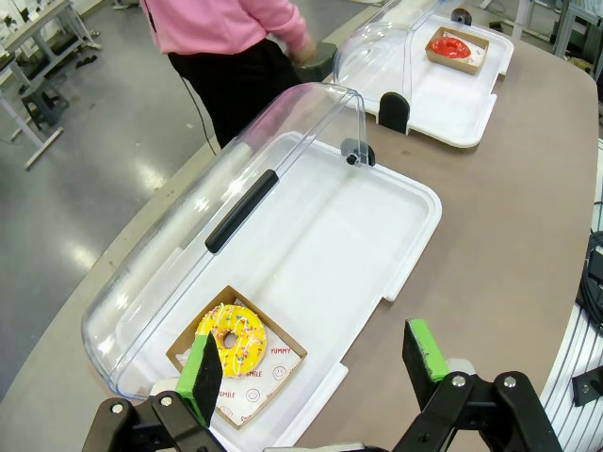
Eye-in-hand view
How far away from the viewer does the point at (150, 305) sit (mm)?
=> 287 millimeters
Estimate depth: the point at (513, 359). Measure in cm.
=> 36.7 centimeters
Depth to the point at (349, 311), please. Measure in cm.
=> 43.4 centimeters
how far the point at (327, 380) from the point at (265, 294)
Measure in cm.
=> 14.8 centimeters
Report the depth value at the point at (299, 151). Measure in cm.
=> 34.6 centimeters
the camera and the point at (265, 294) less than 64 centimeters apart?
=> yes
